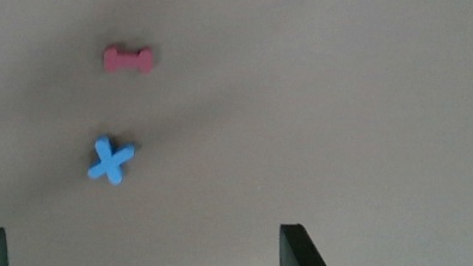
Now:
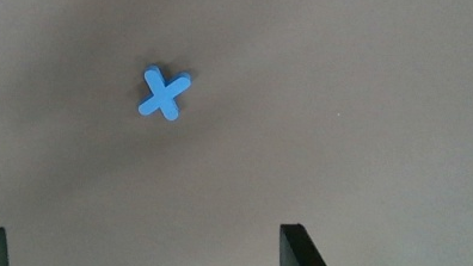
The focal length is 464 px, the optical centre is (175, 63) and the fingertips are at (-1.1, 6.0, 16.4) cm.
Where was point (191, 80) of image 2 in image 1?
[134, 151]
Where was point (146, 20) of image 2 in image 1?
[100, 99]
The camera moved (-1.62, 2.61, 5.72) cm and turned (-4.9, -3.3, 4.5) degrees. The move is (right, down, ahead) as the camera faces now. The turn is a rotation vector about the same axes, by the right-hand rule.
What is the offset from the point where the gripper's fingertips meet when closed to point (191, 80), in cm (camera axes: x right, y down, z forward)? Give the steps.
Same point in image 1: (134, 151)
Lens distortion: small
Without the rotation = (134, 151) rotated by (4.9, 3.3, -4.5) degrees = (167, 112)
Shift in y = 112 − 80 = 32 px
Pixels from centre = 112 − 63 = 49 px
Depth = (focal length × move down − pixels from centre × move ahead) ÷ shift = (464 × 2.61 − 49 × 5.72) ÷ 32 = (1211.04 − 280.28) ÷ 32 = 930.76 ÷ 32 = 29.1 cm
Right of the camera = (x − centre x) × depth ÷ focal length = (191 − 175) × 29.1 ÷ 464 = 1.0 cm
Down from the camera = (y − centre y) × depth ÷ focal length = (80 − 63) × 29.1 ÷ 464 = 1.1 cm
Offset = (right, down, depth) − fingertips = (1.0, 1.1, 29.1) − (-1.1, 6.0, 16.4) = (2.1, -4.9, 12.7) cm
Would closing now pinch that exact spot? no
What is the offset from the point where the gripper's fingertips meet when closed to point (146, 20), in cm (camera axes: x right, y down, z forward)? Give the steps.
Same point in image 1: (100, 99)
Lens distortion: small
Without the rotation = (100, 99) rotated by (4.9, 3.3, -4.5) degrees = (129, 64)
Shift in y = 64 − 20 = 44 px
Pixels from centre = 64 − 63 = 1 px
Depth = (focal length × move down − pixels from centre × move ahead) ÷ shift = (464 × 2.61 − 1 × 5.72) ÷ 44 = (1211.04 − 5.72) ÷ 44 = 1205.32 ÷ 44 = 27.4 cm
Right of the camera = (x − centre x) × depth ÷ focal length = (146 − 175) × 27.4 ÷ 464 = -1.7 cm
Down from the camera = (y − centre y) × depth ÷ focal length = (20 − 63) × 27.4 ÷ 464 = -2.5 cm
Offset = (right, down, depth) − fingertips = (-1.7, -2.5, 27.4) − (-1.1, 6.0, 16.4) = (-0.6, -8.5, 11.0) cm
Would closing now pinch that exact spot? no
